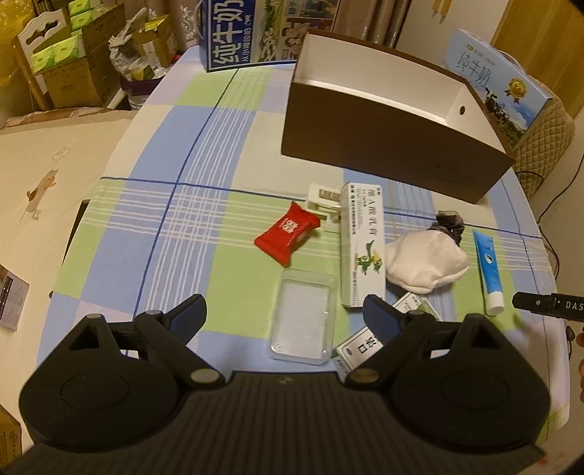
Operator: Is the surface at (292, 266) set back farther from the camera than the surface at (454, 183)?
Robot: No
Operator: Is the camera more than 100 millimetres away from the surface at (249, 353)?
Robot: Yes
Operator: In three-dimensional space, how far apart are the surface at (437, 105) and the surface at (313, 27)?
Robot: 312 millimetres
Operator: Quick one: depth of the surface at (313, 27)?
Robot: 455 millimetres
Operator: Need the closer of the surface at (52, 238) and the surface at (272, 436) to the camera.
Robot: The surface at (272, 436)
Operator: How far is it from the surface at (272, 436) over to the surface at (249, 353)?
Robot: 213 millimetres
Operator: Work out how far the surface at (454, 183) is from the surface at (292, 266).
Robot: 279 millimetres
Operator: What's the distance from my viewpoint to the surface at (437, 105)?
Robot: 474 millimetres
